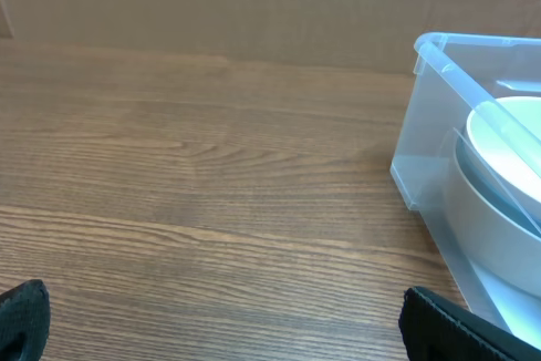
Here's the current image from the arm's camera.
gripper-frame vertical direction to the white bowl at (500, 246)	down
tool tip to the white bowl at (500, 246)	244 millimeters
